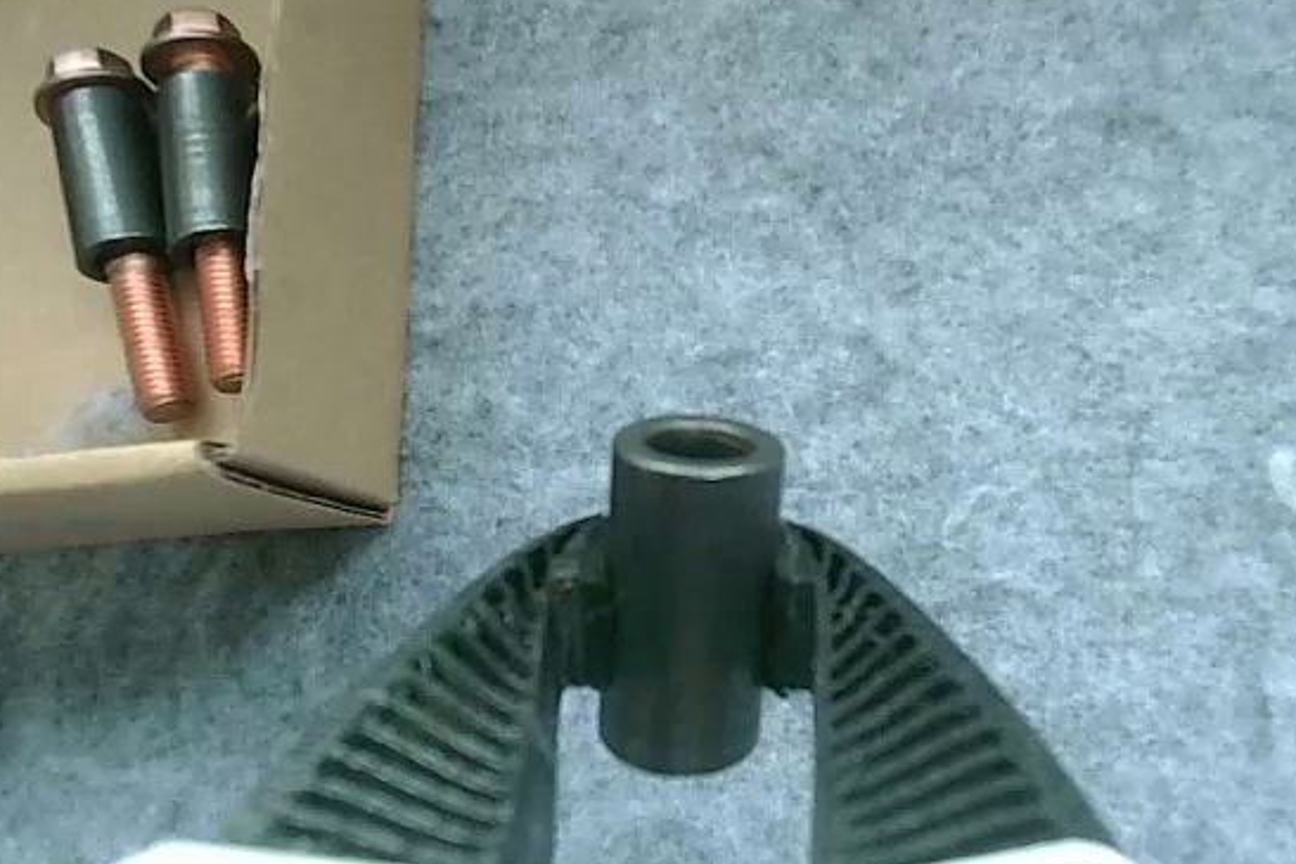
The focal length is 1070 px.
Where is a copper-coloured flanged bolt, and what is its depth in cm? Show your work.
Pixel: (93, 98)
Edge pixels: (78, 49), (177, 417)
Size in pixels = sqrt((177 - 78)**2 + (417 - 49)**2) = 381 px
Real size ~ 7.3 cm
Distance = focal length * real size / size in pixels = 1070 * 7.3 / 381 = 20.5 cm
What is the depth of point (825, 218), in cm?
18.8
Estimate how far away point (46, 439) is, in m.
0.200
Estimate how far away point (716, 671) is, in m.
0.115
